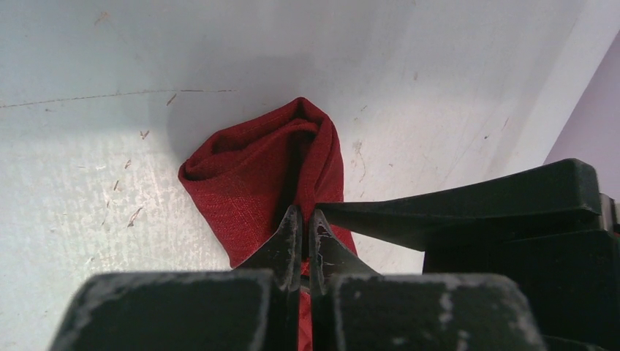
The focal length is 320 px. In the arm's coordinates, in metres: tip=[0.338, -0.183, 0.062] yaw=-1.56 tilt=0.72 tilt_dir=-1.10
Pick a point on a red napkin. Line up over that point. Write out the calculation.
Red napkin: pixel (265, 166)
Spot straight below the gripper: (281, 192)
Gap right in the picture ≈ -0.005 m
Gap up in the picture ≈ 0.015 m
Picture right, in the arm's axes = (cos(yaw), sin(yaw)) = (cos(-1.56), sin(-1.56)) = (0.011, -1.000)
Picture up, in the arm's axes = (-sin(yaw), cos(yaw)) = (1.000, 0.011)
Move = gap right * picture right + gap up * picture up = -0.005 * (0.011, -1.000) + 0.015 * (1.000, 0.011) = (0.015, 0.005) m
New position = tip + move = (0.338, -0.183) + (0.015, 0.005) = (0.353, -0.178) m
Distance to move = sqrt(0.015^2 + 0.005^2) = 0.016 m
Lined up before the move (within 0.02 m)? 0.016 < 0.02, so yes
